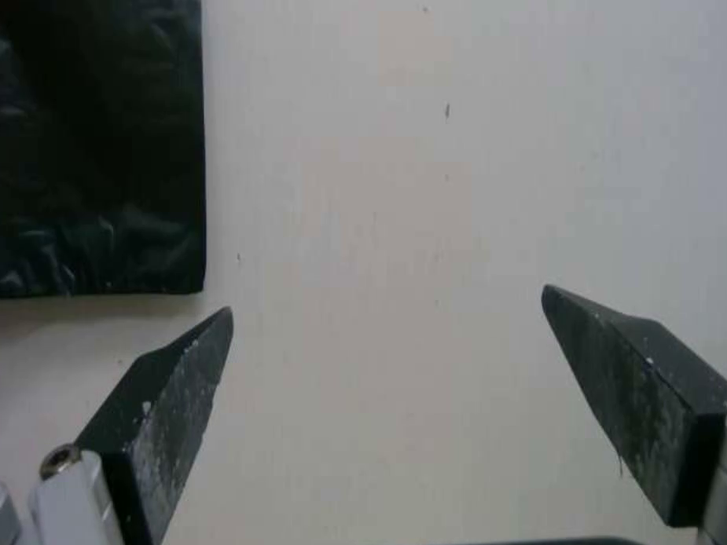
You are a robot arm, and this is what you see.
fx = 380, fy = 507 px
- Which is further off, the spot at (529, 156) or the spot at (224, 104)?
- The spot at (529, 156).
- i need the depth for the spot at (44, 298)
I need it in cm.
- About 37.9cm.
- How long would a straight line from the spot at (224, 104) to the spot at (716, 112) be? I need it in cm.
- About 62.4cm.
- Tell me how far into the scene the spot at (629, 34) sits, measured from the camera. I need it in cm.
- About 47.3cm.
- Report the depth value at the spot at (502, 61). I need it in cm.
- About 45.3cm.
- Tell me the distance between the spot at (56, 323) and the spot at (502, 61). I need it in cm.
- About 56.0cm.
